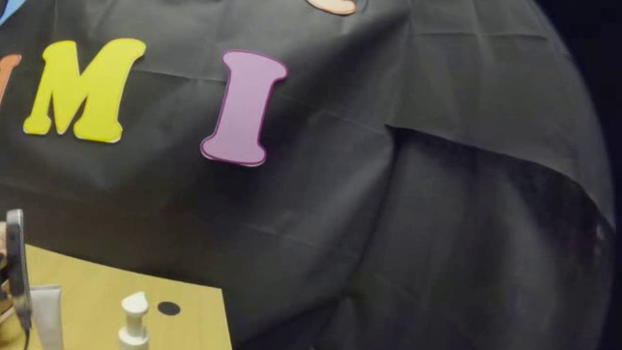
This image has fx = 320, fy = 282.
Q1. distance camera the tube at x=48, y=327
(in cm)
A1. It's about 26.6 cm away.

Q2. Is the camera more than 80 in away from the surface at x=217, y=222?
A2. No.

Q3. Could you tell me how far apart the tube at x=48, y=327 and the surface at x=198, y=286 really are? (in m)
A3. Somewhere around 0.508 m.

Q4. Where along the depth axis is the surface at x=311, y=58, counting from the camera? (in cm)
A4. Depth: 80.6 cm.

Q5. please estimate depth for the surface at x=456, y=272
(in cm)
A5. Looks like 67.2 cm.

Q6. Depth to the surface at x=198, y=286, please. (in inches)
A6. It's 29.8 in away.

